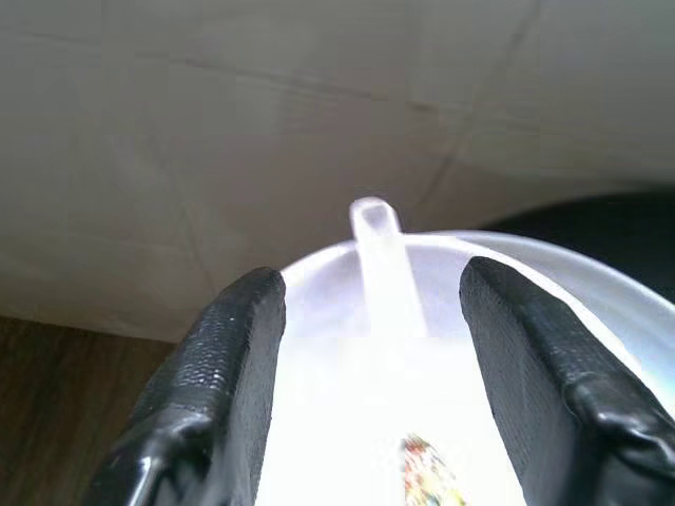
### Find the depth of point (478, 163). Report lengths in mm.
245 millimetres

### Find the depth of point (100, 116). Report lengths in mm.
247 millimetres

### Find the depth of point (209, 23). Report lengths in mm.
184 millimetres

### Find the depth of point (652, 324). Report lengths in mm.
200 millimetres

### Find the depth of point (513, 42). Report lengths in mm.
177 millimetres

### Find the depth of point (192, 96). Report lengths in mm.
223 millimetres

